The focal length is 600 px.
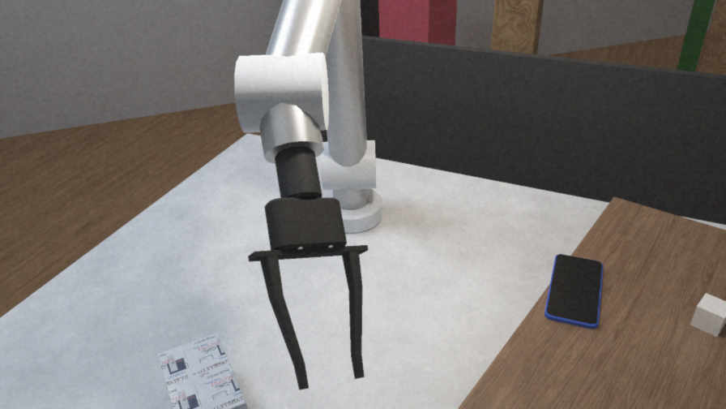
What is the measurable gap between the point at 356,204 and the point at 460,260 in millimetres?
200

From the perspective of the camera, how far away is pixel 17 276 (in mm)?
2081

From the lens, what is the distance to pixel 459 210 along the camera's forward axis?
3.505 ft

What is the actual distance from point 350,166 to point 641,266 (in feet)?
1.568

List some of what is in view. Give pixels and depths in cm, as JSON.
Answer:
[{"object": "phone", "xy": [574, 291], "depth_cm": 86.6}, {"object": "block", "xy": [710, 315], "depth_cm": 78.7}]

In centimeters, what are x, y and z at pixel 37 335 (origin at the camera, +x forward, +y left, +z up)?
(84.9, 46.3, -18.6)

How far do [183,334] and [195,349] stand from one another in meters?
0.123

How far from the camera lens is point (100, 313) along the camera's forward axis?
882mm

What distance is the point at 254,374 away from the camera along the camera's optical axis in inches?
30.48

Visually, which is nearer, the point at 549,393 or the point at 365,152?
the point at 549,393

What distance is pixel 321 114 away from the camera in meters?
0.617

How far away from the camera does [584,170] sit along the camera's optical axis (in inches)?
51.33

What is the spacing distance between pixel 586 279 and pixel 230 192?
0.658 metres

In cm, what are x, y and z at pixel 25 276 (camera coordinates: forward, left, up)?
(207.9, 117.7, -25.0)

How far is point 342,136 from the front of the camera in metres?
0.918

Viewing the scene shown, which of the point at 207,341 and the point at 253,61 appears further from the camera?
the point at 207,341

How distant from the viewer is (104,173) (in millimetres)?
2667

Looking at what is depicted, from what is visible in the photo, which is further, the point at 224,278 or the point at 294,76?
the point at 224,278
